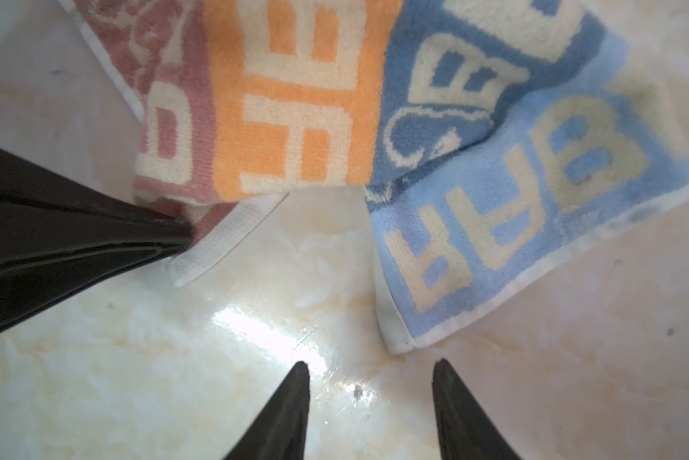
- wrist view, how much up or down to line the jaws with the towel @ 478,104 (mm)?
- 80mm up.
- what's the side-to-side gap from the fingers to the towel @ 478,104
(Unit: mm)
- 47mm right.
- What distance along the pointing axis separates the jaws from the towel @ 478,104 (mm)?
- 57mm.
